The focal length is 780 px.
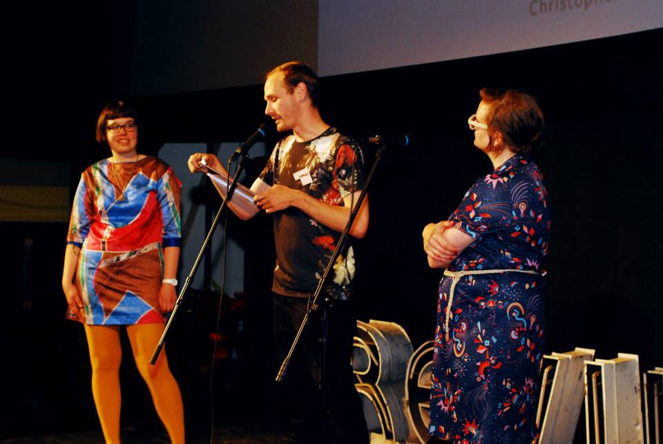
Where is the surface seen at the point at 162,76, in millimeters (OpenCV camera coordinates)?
(-999, -858, 4613)

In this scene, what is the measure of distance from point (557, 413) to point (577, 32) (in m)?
1.53

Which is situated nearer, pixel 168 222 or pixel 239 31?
pixel 168 222

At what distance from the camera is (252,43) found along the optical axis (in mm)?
4180

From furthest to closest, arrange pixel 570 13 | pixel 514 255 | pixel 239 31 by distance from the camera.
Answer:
pixel 239 31
pixel 570 13
pixel 514 255

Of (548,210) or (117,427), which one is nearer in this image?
(548,210)

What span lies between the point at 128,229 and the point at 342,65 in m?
1.29

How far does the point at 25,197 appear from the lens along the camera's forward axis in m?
4.55

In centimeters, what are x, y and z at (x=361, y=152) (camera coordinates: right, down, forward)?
(11, -25, 279)

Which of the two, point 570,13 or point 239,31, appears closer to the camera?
point 570,13

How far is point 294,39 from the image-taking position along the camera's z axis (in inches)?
157

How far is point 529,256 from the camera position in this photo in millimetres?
2352

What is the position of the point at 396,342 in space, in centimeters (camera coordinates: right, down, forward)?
(32, 59, 384)

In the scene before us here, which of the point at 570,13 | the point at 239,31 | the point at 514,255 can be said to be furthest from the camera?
the point at 239,31

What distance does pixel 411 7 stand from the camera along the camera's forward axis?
3469 mm

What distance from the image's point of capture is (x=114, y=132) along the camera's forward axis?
329 cm

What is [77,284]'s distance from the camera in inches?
130

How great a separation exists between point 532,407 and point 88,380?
2.73m

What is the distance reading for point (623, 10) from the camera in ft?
9.11

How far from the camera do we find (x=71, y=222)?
336 centimetres

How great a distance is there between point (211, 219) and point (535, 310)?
3.20m

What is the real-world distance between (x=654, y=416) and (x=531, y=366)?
132 centimetres

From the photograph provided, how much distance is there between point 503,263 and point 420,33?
4.75ft
